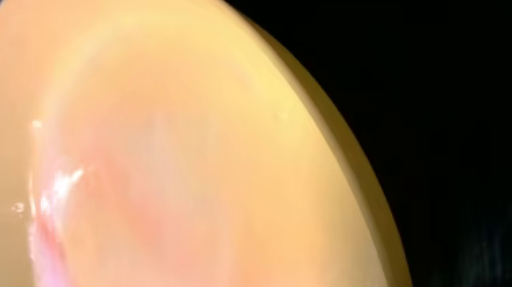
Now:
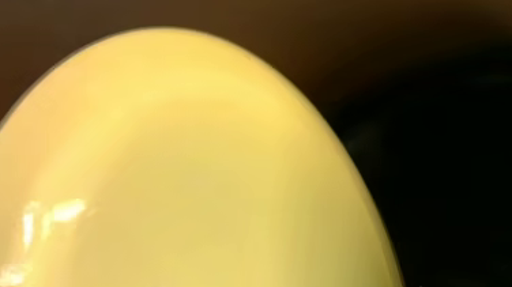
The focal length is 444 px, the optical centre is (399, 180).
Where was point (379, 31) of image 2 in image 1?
out of view
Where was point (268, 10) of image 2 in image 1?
out of view
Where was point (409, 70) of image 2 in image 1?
out of view
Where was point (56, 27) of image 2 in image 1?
out of view
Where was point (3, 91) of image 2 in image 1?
out of view
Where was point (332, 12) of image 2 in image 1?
out of view
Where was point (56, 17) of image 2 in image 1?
out of view
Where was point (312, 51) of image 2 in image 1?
out of view
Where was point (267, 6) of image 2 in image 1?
out of view
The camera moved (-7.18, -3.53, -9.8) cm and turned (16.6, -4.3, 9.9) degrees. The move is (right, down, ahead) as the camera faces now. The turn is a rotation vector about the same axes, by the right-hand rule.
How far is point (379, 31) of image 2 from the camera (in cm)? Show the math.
Match in image 1: out of view, so can't triangulate
Depth by eye: about 31.7 cm
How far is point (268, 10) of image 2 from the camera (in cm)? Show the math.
Match in image 1: out of view, so can't triangulate
Depth by eye: about 34.6 cm
